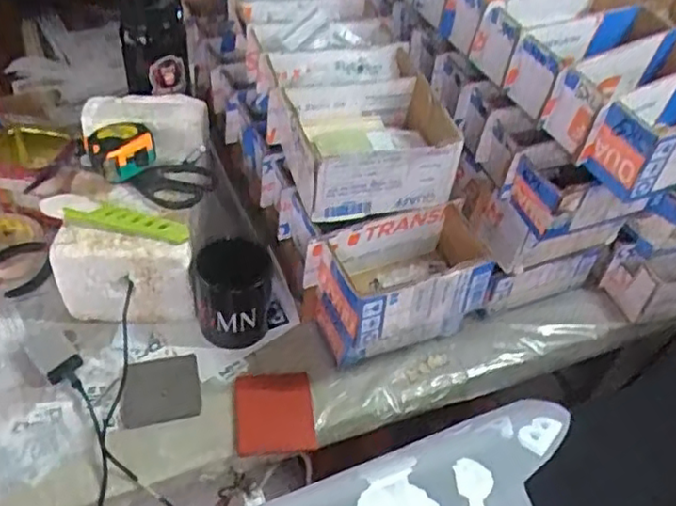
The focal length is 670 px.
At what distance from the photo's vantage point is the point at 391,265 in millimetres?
745

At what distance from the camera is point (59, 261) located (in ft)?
2.24

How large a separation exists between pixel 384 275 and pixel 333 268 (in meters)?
0.10

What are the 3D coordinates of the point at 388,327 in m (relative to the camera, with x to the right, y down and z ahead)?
(0.049, 0.073, 0.653)

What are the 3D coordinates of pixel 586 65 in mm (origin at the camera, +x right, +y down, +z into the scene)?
(243, -184, 658)

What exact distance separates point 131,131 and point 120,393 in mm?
297

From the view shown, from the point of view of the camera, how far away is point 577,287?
842 millimetres

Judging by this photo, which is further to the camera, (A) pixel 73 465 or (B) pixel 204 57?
(B) pixel 204 57

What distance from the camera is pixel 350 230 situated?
68.2 centimetres

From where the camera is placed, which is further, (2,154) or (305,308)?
(2,154)

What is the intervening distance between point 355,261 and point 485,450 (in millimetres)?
255

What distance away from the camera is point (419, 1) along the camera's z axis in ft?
2.69

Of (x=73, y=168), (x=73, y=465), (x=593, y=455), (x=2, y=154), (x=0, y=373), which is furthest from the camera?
(x=2, y=154)

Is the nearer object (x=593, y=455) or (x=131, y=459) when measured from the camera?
(x=593, y=455)

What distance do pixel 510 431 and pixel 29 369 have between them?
49.2cm

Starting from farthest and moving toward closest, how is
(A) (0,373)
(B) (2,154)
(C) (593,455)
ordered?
(B) (2,154), (A) (0,373), (C) (593,455)

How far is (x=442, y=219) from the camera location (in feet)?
2.41

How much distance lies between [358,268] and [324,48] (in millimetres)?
262

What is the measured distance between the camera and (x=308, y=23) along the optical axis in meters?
0.81

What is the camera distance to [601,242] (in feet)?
2.63

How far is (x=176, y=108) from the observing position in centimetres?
78.5

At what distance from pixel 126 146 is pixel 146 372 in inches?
9.72

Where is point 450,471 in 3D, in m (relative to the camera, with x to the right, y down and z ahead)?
(0.087, 0.169, 0.520)
